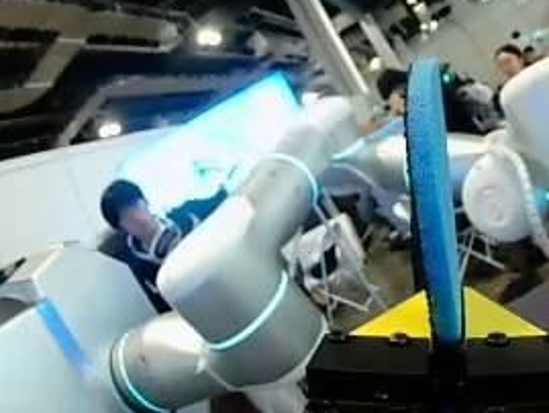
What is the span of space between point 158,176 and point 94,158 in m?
1.587

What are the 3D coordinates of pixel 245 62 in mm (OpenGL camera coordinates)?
(-581, 2361, -7081)

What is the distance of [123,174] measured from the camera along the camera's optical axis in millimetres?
2280

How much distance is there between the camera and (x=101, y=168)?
11.534ft

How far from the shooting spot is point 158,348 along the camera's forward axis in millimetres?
495

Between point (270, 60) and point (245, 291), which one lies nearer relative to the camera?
point (245, 291)

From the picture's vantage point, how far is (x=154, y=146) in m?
2.257

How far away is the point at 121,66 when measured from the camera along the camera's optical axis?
575.9 centimetres

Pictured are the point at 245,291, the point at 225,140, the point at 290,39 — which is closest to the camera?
the point at 245,291

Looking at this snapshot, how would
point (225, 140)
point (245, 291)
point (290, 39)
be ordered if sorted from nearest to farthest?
1. point (245, 291)
2. point (225, 140)
3. point (290, 39)

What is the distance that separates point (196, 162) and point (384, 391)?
2.214 m

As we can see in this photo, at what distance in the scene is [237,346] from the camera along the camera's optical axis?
424 millimetres

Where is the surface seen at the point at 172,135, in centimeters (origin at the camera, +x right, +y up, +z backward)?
(-55.9, 34.1, -224.2)

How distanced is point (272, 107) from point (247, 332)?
1.887 meters

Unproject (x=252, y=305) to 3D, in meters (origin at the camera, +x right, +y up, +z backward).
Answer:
(-0.027, -0.096, -0.422)

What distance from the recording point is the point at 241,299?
16.47 inches

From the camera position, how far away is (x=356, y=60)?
693.0 centimetres

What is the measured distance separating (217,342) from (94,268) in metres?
0.269

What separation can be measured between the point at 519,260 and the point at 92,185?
3.260 metres

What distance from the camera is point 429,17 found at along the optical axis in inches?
250.75

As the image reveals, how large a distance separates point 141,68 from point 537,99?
643.1 centimetres

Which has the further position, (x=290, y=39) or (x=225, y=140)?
(x=290, y=39)
